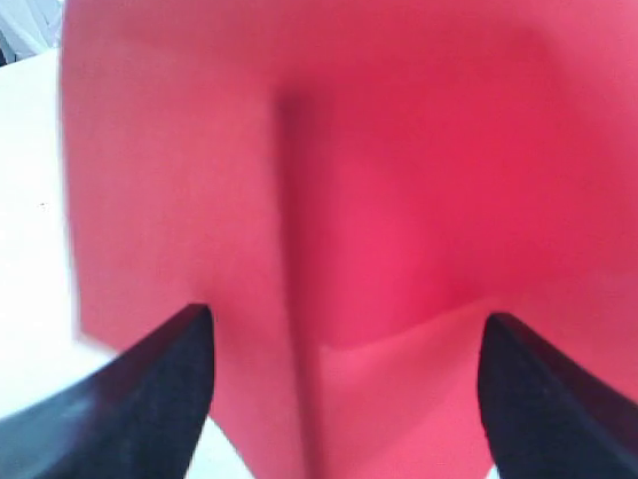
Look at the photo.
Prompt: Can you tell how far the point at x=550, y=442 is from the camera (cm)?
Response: 8.7 centimetres

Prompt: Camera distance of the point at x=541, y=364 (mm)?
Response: 94 millimetres

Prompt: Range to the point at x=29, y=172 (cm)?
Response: 44.7 centimetres

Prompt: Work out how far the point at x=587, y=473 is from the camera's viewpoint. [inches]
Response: 2.9 inches

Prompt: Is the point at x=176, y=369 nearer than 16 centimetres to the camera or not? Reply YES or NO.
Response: YES

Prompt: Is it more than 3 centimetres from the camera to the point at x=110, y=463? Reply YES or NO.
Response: YES

